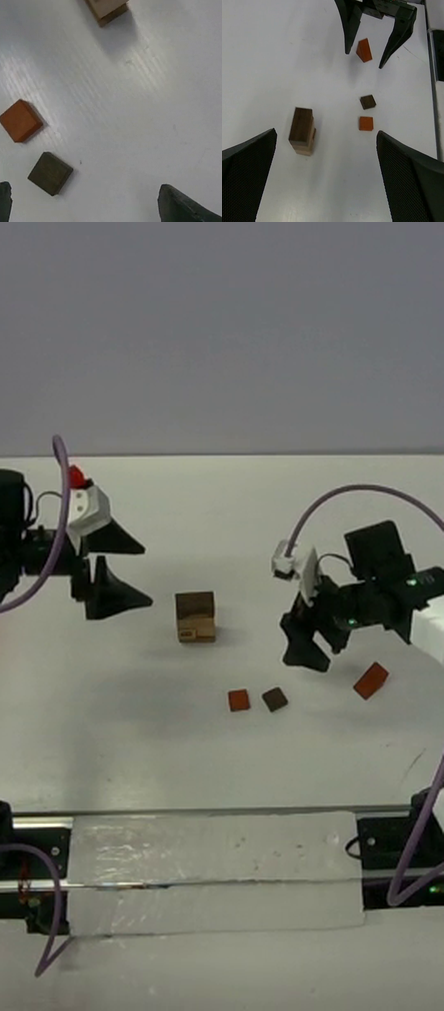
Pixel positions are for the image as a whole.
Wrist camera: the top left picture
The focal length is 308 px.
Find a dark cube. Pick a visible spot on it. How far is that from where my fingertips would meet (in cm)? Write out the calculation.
Where the fingertips would meet: at (83, 190), depth ≈ 14.9 cm
Dark cube: at (50, 172), depth ≈ 27.8 cm
Ahead = object depth - fingertip depth = 27.8 - 14.9 = 12.9 cm
Right of the fingertips ≈ -3.4 cm
Down from the fingertips ≈ 0.0 cm
Total distance = √(ahead² + right² + down²) = √(12.9² + (-3.4)² + 0.0²) = 13.3 cm
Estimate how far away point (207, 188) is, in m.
0.266
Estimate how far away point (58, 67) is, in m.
0.288
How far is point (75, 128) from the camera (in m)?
0.287
